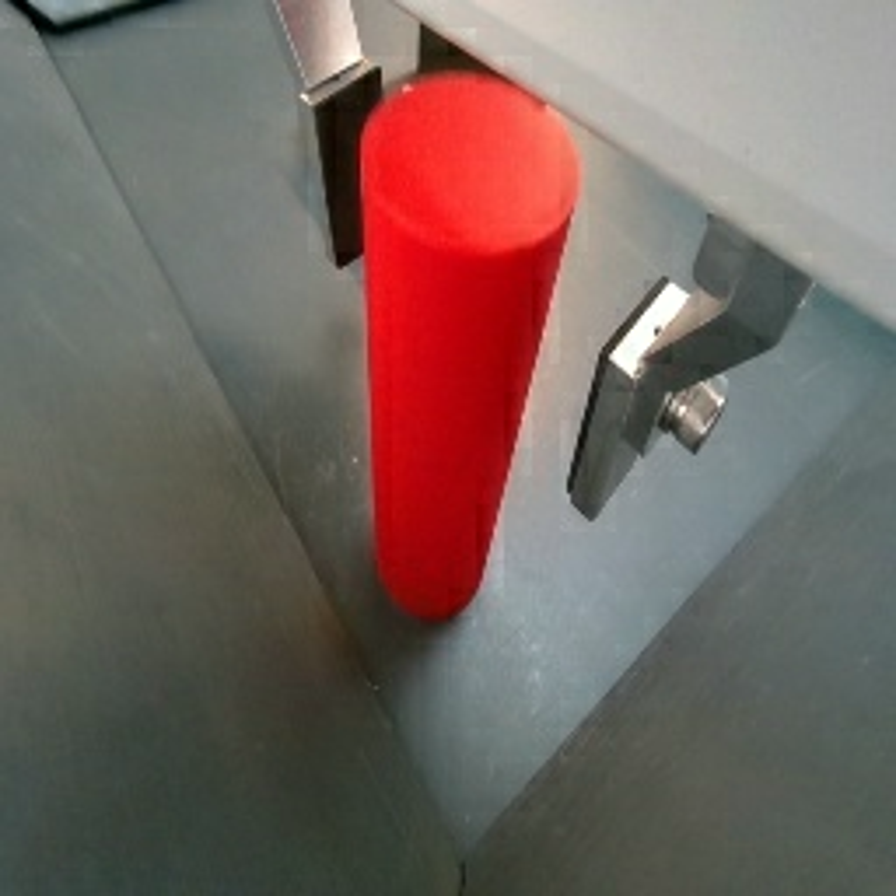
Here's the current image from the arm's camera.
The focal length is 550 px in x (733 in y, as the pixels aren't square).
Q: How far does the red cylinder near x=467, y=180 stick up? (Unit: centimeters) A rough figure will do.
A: 15 cm
